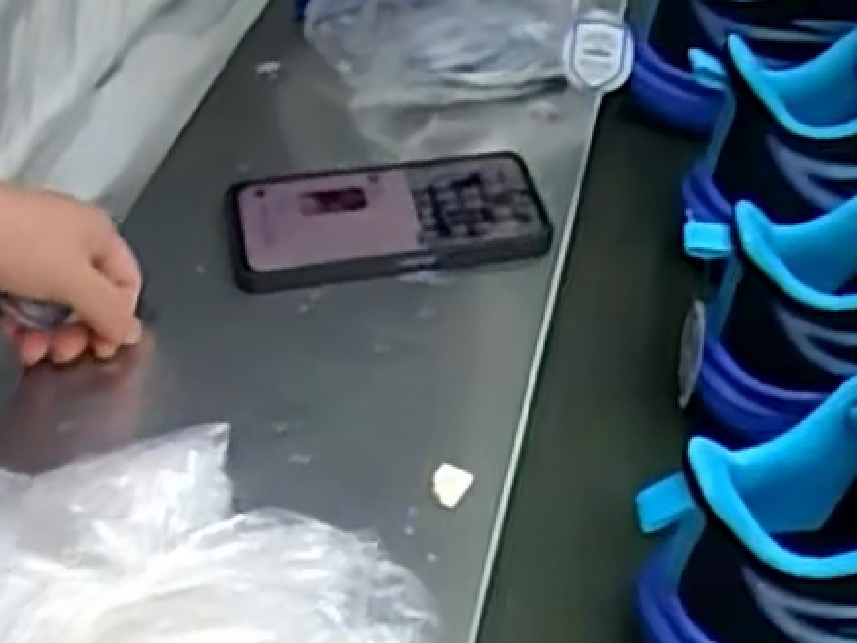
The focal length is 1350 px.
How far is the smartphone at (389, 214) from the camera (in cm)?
70.5
